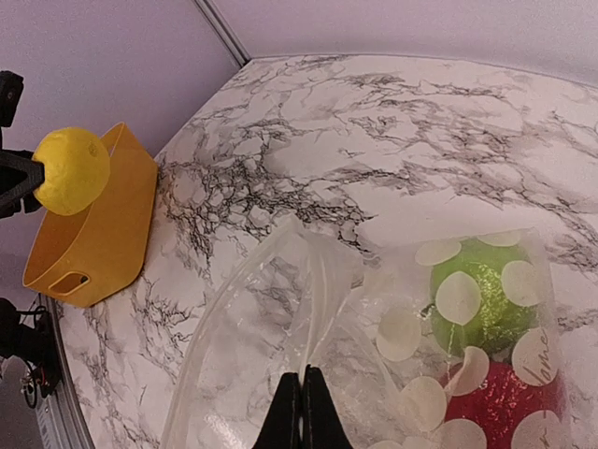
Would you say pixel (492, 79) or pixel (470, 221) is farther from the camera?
pixel (492, 79)
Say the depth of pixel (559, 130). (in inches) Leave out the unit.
9.6
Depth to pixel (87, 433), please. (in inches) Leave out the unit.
11.9
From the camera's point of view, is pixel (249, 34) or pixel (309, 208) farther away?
pixel (249, 34)
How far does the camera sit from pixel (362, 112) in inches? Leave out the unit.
15.6
